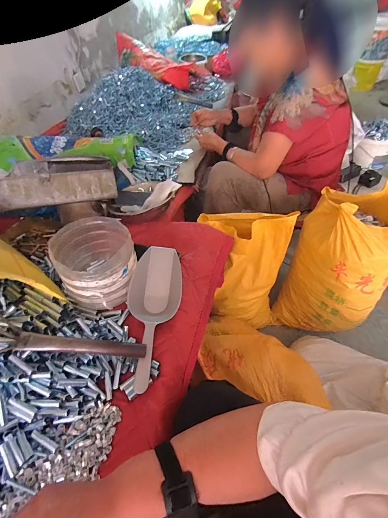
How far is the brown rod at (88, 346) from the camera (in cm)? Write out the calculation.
Opposite edges: (15, 341), (146, 349)
Actual span ≈ 23.1 cm
Span in pixels = √((146 - 15)² + (349 - 341)²) = 131 px
Focal length ≈ 260 px
Depth = focal length · actual span / span in pixels = 260 · 23.1 / 131 = 45.8 cm
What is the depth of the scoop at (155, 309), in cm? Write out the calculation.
Opposite edges: (159, 247), (143, 393)
Actual span ≈ 30.6 cm
Span in pixels = √((159 - 143)² + (393 - 247)²) = 147 px
Depth = focal length · actual span / span in pixels = 260 · 30.6 / 147 = 54.1 cm
